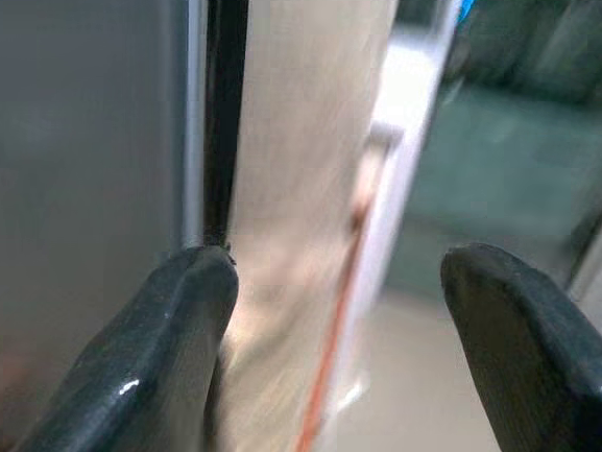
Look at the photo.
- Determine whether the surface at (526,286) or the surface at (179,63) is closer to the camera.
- The surface at (526,286) is in front.
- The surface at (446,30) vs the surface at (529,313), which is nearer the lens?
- The nearer one is the surface at (529,313).
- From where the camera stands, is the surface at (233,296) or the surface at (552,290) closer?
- The surface at (552,290) is the nearer one.
